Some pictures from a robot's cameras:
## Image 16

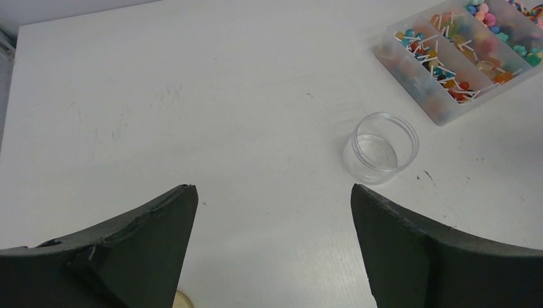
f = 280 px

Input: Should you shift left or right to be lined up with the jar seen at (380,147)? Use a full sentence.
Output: To grasp the jar seen at (380,147), the jaws have to slide right.
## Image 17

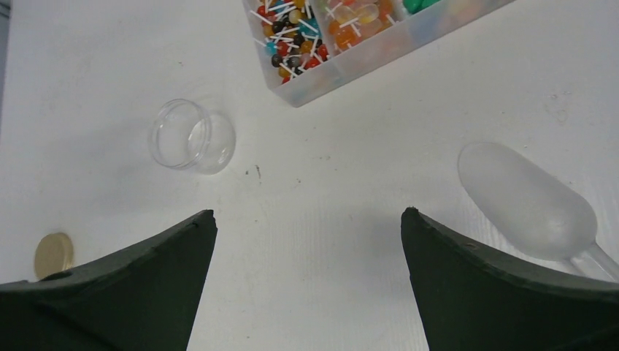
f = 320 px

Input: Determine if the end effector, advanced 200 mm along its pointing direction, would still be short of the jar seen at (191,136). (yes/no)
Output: Yes.
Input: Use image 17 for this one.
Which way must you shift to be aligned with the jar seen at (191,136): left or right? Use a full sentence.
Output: Relative to my fingers, the jar seen at (191,136) is on my left.
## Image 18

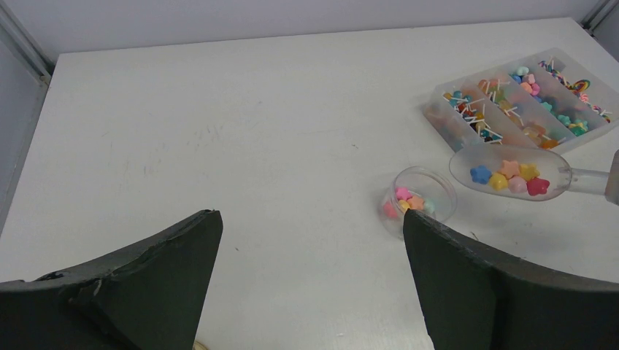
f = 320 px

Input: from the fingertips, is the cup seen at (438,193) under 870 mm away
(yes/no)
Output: Yes.
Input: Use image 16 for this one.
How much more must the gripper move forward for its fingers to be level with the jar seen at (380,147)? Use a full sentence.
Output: Moving straight along its axis, the tool tip reaches the level of the jar seen at (380,147) after 193 mm.
